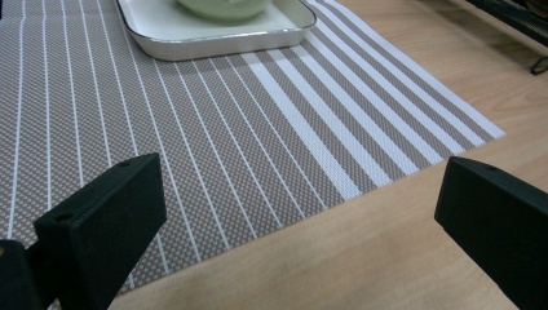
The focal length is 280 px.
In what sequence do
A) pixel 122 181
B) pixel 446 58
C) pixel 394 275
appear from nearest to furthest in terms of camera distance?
1. pixel 122 181
2. pixel 394 275
3. pixel 446 58

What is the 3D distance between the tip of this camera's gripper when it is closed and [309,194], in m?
0.035

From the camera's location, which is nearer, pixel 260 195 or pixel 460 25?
pixel 260 195

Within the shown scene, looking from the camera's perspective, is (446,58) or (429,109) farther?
(446,58)

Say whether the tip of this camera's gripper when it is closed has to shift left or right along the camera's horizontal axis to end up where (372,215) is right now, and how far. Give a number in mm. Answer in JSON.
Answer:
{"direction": "right", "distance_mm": 41}

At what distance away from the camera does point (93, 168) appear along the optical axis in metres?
0.137

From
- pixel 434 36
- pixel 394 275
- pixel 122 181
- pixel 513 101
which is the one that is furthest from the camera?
pixel 434 36

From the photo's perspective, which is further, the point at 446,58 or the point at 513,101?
the point at 446,58

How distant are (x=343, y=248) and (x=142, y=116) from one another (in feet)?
0.430

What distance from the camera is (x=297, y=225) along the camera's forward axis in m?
0.133

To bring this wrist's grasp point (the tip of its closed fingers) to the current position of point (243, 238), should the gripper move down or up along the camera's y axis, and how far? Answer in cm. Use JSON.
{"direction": "down", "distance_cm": 3.0}

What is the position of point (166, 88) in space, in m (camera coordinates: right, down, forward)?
(-0.070, -0.043, 0.182)

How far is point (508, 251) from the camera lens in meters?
0.068

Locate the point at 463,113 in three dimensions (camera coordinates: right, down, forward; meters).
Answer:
(0.145, -0.032, 0.213)

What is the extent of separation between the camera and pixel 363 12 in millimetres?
314

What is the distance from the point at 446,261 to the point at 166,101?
176mm

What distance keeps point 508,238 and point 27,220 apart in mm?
168

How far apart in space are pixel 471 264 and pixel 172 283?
0.136 meters

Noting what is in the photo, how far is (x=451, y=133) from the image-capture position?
195 mm

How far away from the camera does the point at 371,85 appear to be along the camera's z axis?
0.218 metres

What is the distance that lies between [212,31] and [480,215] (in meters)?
0.222

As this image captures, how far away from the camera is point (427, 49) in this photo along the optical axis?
10.87 inches

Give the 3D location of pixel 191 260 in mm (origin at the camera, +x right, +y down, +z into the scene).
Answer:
(-34, 43, 116)

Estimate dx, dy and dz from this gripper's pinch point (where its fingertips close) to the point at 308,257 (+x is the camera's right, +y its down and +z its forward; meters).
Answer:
(0.006, 0.038, 0.010)

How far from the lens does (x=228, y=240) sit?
4.84 inches

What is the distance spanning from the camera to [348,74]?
0.734ft

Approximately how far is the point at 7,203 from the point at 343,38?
264mm
